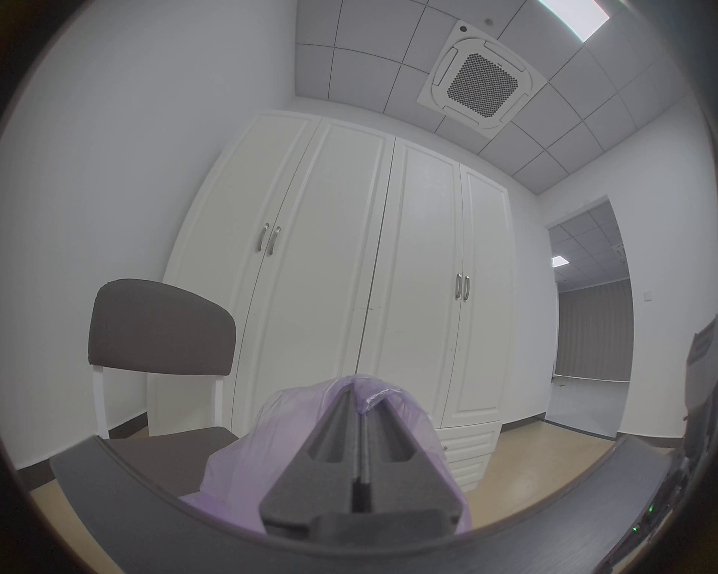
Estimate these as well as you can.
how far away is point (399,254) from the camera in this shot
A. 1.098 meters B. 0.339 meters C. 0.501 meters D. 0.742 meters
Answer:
D
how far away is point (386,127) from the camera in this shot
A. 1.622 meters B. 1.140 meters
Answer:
A
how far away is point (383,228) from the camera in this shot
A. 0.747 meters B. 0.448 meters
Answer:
A
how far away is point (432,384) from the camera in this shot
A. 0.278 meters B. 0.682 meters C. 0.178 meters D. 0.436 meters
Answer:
B
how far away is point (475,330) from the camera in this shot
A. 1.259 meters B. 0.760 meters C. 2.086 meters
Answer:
B
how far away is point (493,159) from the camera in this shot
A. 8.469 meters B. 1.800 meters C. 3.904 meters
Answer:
B
